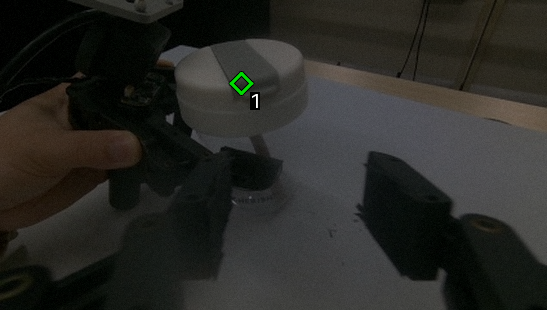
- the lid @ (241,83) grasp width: 3 inches
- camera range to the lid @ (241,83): 5 inches
